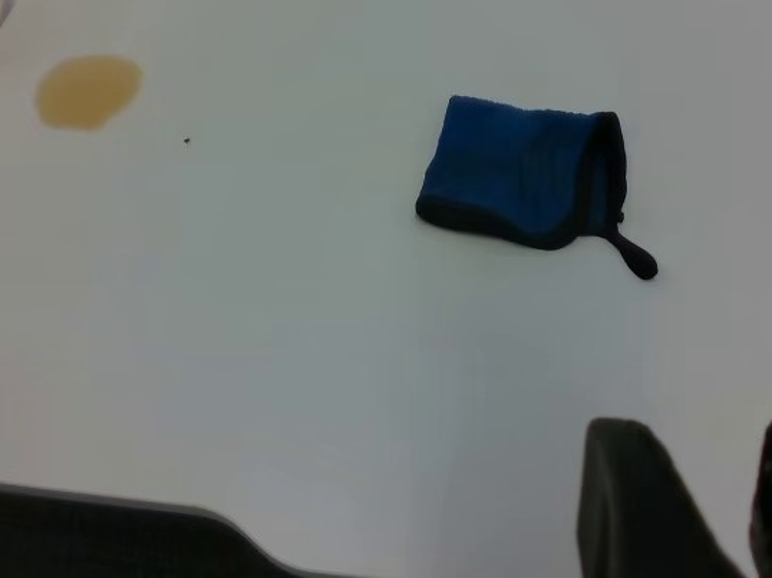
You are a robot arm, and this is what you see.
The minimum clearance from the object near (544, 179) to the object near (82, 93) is 21.7 centimetres.
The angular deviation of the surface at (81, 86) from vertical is 90°.
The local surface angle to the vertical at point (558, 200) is 83°.
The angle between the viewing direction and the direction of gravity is 29°.
